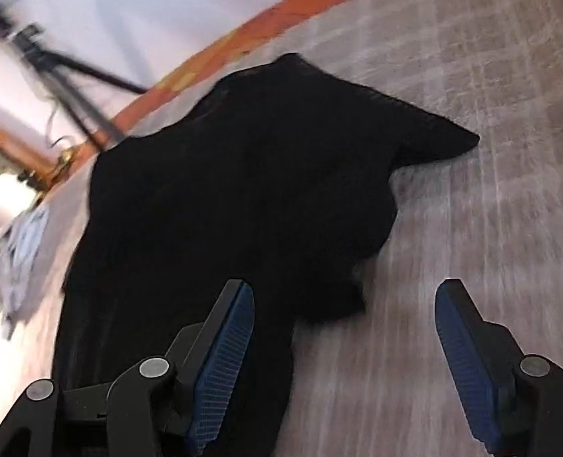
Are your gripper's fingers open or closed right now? Open
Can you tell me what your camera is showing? Two gripper fingers with blue inner pads are held over a rumpled black cloth item lying on a grey-brown surface, with an orange strip and a dark tripod-like stand in the background.
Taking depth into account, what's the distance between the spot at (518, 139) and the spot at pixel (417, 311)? 0.077 m
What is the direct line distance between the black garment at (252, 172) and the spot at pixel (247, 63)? 0.136 m
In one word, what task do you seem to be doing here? Folding
